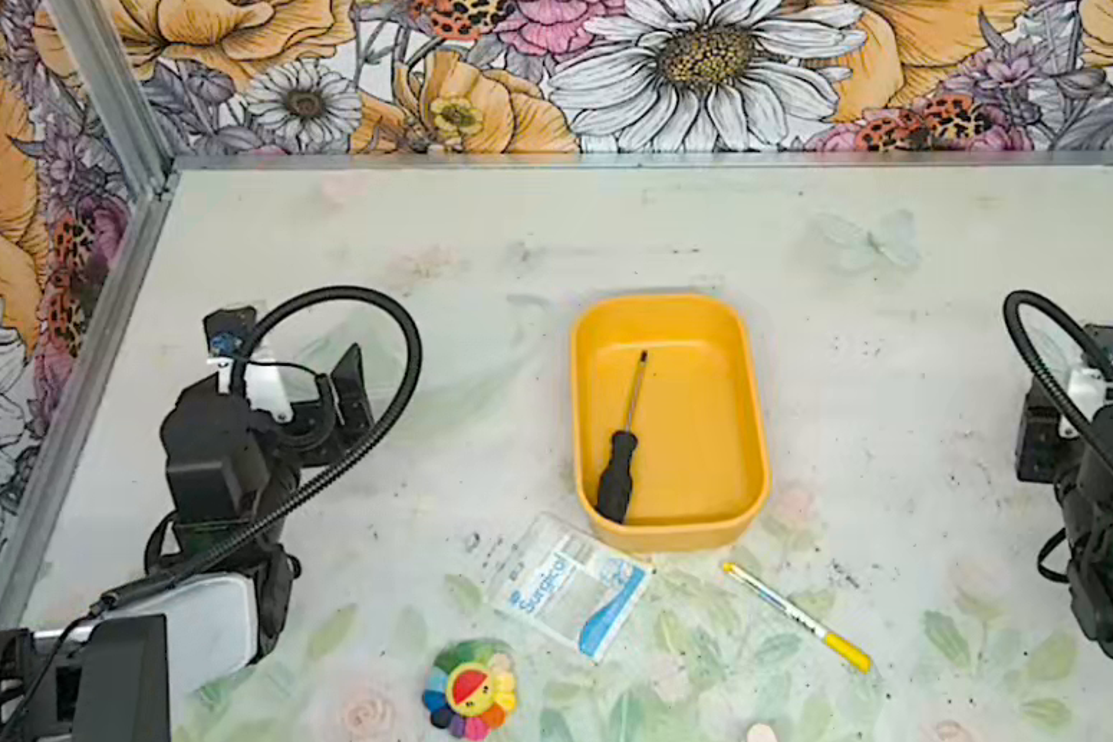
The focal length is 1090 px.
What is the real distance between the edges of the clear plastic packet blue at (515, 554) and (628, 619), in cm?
11.0
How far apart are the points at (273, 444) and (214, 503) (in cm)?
10.4
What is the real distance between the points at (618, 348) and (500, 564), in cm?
24.5
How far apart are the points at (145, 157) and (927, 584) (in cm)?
94.8
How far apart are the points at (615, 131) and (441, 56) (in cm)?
21.3
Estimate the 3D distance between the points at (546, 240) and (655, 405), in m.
0.232
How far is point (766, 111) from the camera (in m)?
1.238
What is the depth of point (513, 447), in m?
1.012
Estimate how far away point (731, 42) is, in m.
1.154
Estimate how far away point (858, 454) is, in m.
1.005
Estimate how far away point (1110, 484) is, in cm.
74.4
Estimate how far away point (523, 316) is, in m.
1.115
